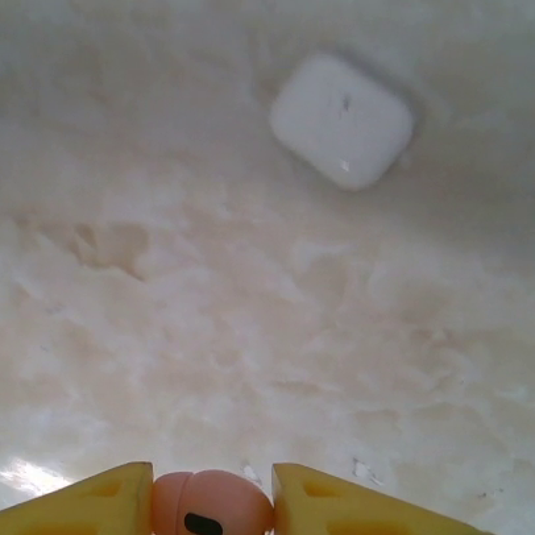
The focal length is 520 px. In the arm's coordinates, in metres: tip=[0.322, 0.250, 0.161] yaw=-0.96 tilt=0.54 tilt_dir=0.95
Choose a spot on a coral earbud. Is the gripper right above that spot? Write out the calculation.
Coral earbud: pixel (212, 514)
Spot straight below the gripper: (214, 488)
Offset right in the image ~ 0.000 m
Offset up in the image ~ -0.001 m
Image right, in the arm's axes = (cos(yaw), sin(yaw)) = (cos(-0.96), sin(-0.96)) = (0.574, -0.819)
Image up, in the arm's axes = (-sin(yaw), cos(yaw)) = (0.819, 0.574)
Move = offset right * image right + offset up * image up = 0.000 * (0.574, -0.819) + (-0.001) * (0.819, 0.574) = (-0.001, -0.001) m
New position = tip + move = (0.322, 0.250) + (-0.001, -0.001) = (0.321, 0.249) m
Distance to move = sqrt((-0.001)**2 + (-0.001)**2) = 0.001 m
Lined up (within 0.02 m)? 0.001 < 0.02, so yes
